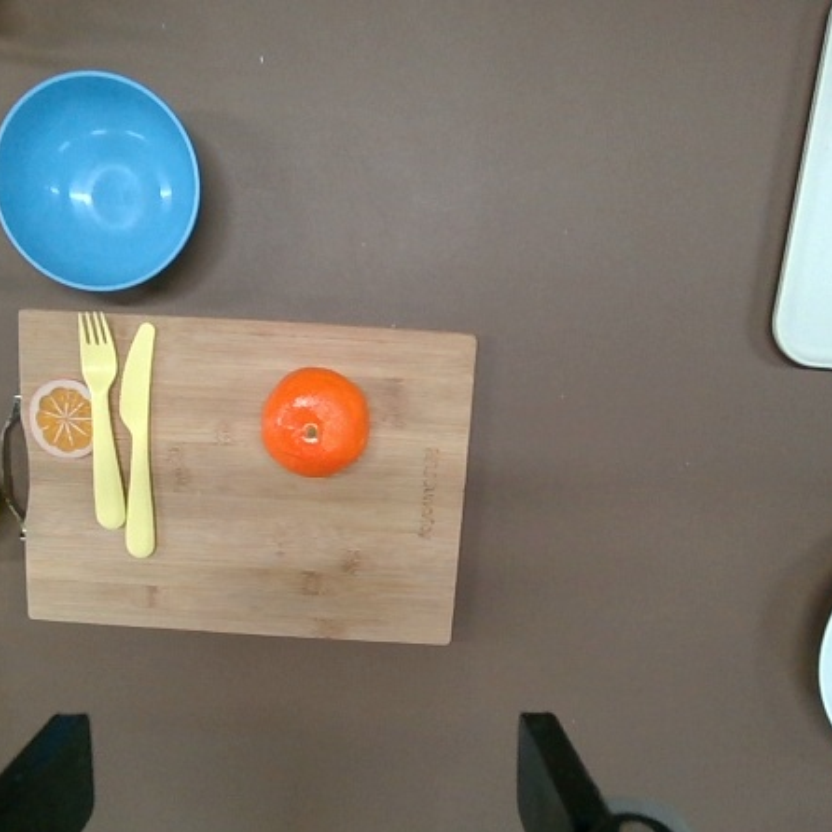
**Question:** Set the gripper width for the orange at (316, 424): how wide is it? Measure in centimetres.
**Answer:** around 7 centimetres

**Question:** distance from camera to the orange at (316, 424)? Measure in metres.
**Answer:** around 0.47 metres

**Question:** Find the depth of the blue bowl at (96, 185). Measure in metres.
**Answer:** around 0.50 metres

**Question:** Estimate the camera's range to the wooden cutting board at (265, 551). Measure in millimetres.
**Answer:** around 549 millimetres

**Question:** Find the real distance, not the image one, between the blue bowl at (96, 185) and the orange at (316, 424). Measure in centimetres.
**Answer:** around 23 centimetres

